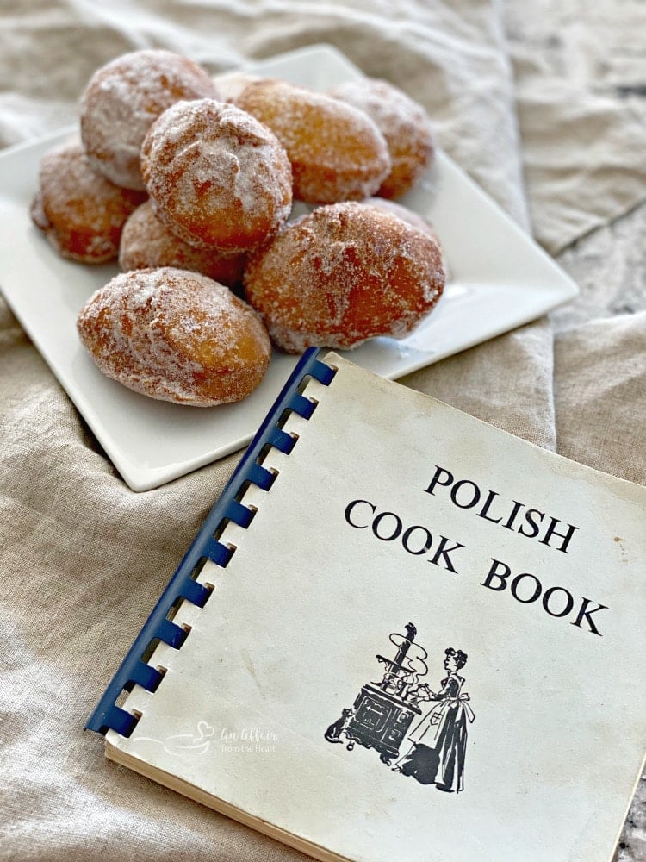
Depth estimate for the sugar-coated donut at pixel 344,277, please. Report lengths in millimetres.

499

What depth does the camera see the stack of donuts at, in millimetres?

493

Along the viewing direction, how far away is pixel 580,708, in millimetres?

445

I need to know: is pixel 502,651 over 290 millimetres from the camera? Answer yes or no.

yes

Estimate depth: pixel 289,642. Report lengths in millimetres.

449

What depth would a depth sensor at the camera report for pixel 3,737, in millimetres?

454

